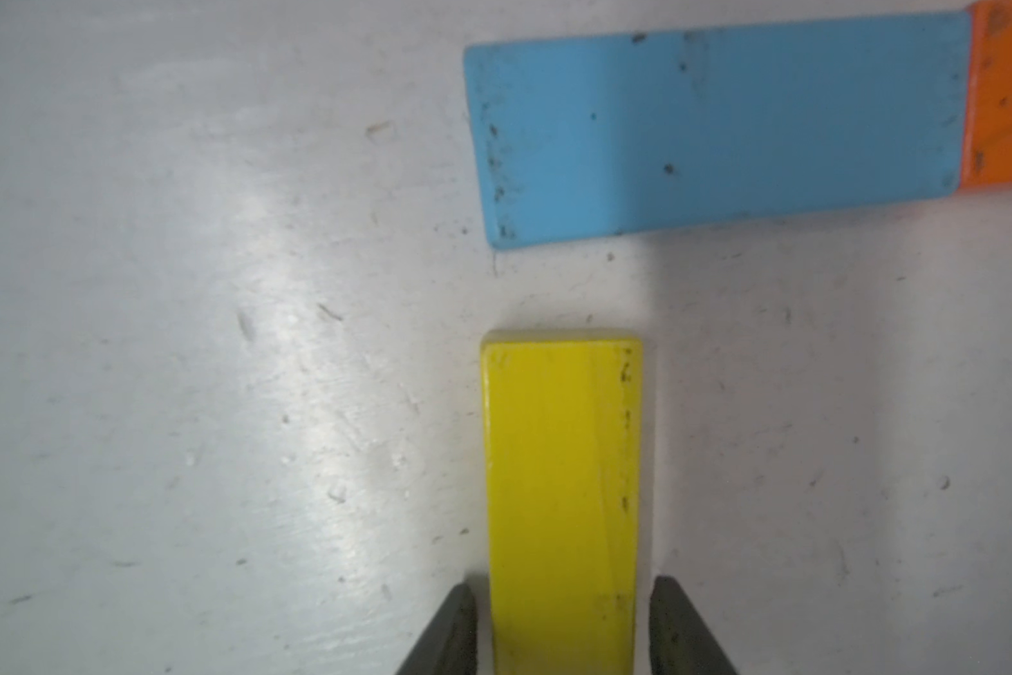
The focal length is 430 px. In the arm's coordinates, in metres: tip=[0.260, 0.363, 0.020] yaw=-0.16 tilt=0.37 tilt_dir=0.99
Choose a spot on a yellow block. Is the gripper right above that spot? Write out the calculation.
Yellow block: pixel (564, 496)
Where the gripper would land: (551, 611)
Offset right in the picture ~ -0.001 m
Offset up in the picture ~ 0.029 m
Picture right, in the arm's axes = (cos(yaw), sin(yaw)) = (cos(-0.16), sin(-0.16)) = (0.987, -0.159)
Picture up, in the arm's axes = (-sin(yaw), cos(yaw)) = (0.159, 0.987)
Move = offset right * picture right + offset up * picture up = -0.001 * (0.987, -0.159) + 0.029 * (0.159, 0.987) = (0.004, 0.029) m
Target = tip + move = (0.260, 0.363) + (0.004, 0.029) = (0.264, 0.392) m
Length of the move = sqrt(0.004**2 + 0.029**2) = 0.029 m
Lined up (within 0.02 m)? 0.029 >= 0.02, so no
